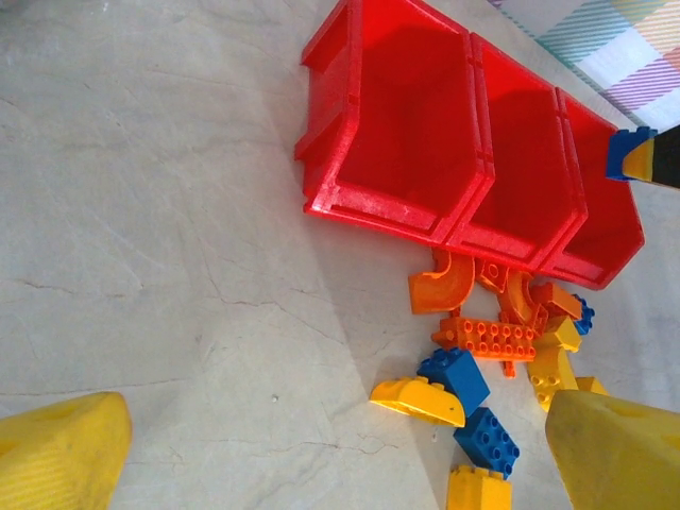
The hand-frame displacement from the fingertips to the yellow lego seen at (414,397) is 2.1 inches to the right, 5.3 inches down and 5.5 inches forward.
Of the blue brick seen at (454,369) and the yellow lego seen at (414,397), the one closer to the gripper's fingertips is the yellow lego.
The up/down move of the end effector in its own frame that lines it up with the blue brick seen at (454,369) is 5.3 inches down.
